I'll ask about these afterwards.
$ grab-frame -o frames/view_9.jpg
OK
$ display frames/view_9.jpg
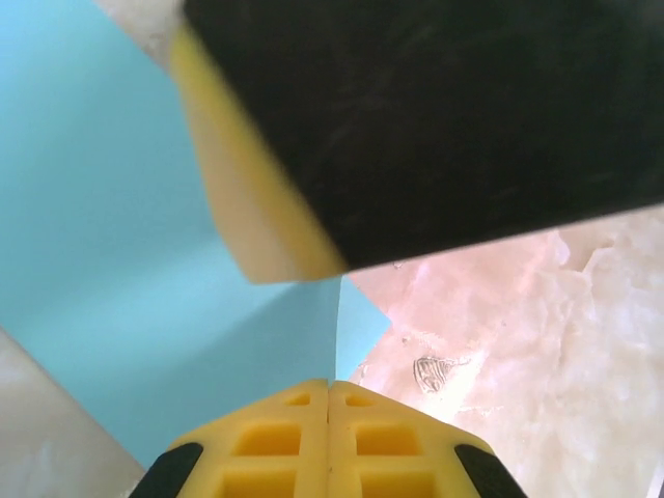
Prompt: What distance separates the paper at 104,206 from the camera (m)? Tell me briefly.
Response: The depth is 0.155 m.

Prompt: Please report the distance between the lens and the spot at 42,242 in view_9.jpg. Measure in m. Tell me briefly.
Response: It's roughly 0.145 m from the lens.

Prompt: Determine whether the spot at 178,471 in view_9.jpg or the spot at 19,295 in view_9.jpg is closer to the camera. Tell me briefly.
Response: The closer one is the spot at 178,471 in view_9.jpg.

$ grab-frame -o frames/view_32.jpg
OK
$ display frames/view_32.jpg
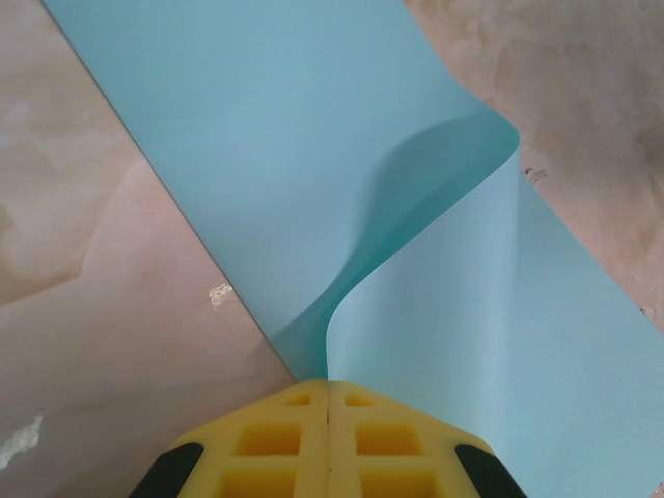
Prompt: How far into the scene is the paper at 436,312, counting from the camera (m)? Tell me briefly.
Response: The camera is 0.109 m from the paper at 436,312.

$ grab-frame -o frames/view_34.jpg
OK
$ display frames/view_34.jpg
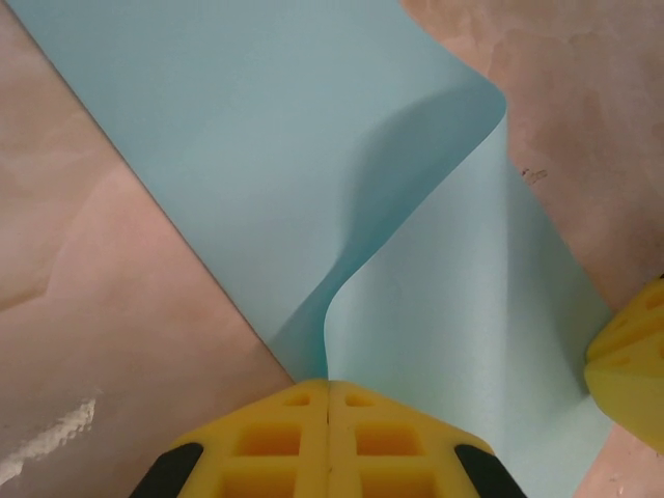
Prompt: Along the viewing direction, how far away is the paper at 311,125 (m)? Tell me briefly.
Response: It's roughly 0.109 m from the lens.

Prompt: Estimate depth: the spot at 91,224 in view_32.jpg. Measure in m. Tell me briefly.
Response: Around 0.084 m.

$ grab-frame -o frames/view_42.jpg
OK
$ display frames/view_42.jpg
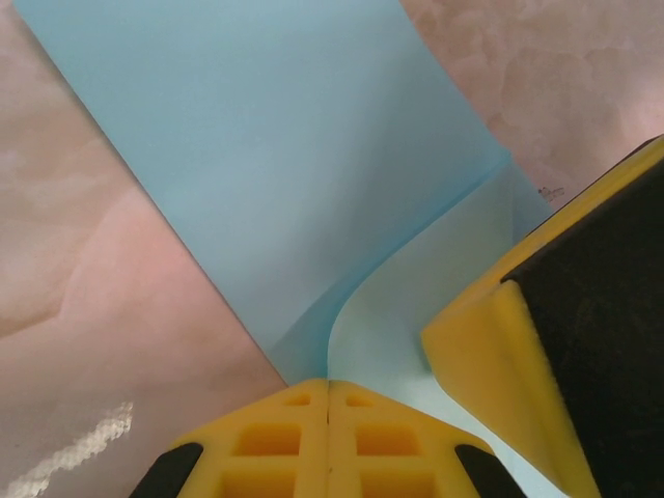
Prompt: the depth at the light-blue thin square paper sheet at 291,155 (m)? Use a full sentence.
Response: The camera is 0.107 m from the light-blue thin square paper sheet at 291,155.

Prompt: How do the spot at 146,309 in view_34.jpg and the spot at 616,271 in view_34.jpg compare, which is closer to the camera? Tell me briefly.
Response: Looks like the spot at 146,309 in view_34.jpg.

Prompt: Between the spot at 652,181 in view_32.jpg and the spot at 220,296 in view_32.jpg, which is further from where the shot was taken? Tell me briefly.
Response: I'd go with the spot at 652,181 in view_32.jpg.

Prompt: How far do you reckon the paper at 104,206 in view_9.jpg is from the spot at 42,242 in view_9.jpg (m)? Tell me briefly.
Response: Around 0.024 m.

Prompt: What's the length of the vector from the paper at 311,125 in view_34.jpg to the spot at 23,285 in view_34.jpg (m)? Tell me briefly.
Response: 0.075 m or so.

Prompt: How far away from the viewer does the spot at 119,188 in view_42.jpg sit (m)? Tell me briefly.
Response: Somewhere near 0.093 m.

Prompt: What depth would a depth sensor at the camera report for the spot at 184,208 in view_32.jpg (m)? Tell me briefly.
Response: About 0.092 m from the camera.

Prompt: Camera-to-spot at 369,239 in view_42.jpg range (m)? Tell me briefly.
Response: That's 0.108 m.

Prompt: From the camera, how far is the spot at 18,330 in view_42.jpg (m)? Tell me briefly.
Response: 0.081 m from the camera.

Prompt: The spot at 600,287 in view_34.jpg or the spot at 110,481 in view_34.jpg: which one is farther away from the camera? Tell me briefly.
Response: The spot at 600,287 in view_34.jpg is more distant.

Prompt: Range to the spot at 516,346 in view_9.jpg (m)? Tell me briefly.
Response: The depth is 0.175 m.

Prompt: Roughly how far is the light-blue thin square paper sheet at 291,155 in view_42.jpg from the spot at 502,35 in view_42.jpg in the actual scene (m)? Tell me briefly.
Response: approx 0.092 m

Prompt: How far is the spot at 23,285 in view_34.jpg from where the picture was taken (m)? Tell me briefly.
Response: Somewhere near 0.081 m.

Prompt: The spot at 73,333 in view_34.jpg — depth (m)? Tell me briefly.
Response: 0.082 m.

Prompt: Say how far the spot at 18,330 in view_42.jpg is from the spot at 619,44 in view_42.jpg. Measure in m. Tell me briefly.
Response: I get 0.216 m.

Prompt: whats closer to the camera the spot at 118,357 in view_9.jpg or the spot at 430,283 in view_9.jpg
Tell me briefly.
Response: Pretty sure it's the spot at 118,357 in view_9.jpg.

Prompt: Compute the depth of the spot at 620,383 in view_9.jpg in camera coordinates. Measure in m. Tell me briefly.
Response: Approximately 0.180 m.

